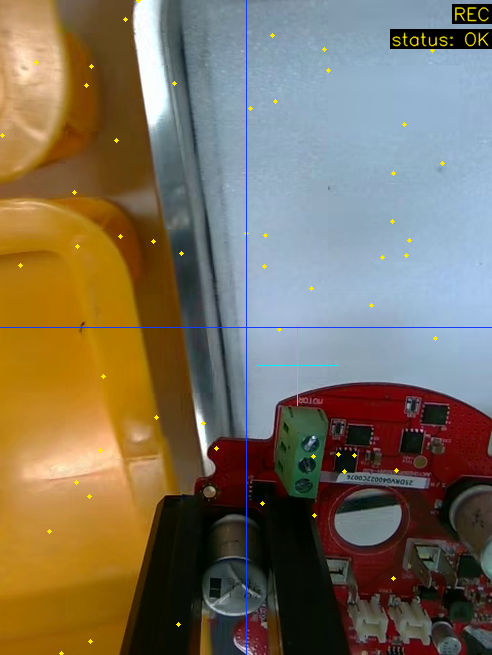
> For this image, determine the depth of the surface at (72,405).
20.5 cm.
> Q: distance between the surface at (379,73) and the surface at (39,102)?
13.1 cm.
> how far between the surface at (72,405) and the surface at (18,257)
7.9 cm.
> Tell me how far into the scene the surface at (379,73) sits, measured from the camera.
16.0 cm.
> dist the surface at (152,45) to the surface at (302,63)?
6.0 cm.
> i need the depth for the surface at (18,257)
17.6 cm.
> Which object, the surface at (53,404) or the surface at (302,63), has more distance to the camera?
The surface at (53,404).
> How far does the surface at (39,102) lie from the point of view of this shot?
9.8 cm.
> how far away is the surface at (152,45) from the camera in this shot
13.2 cm.
